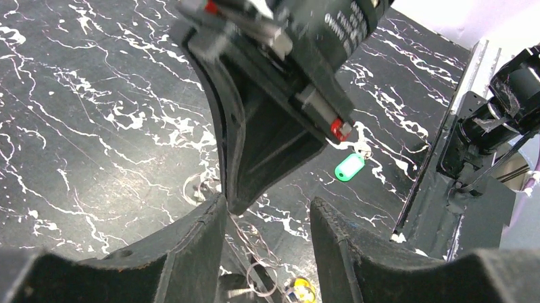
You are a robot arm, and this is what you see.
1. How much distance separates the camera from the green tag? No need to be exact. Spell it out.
Fifteen inches.
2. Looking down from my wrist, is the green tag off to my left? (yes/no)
No.
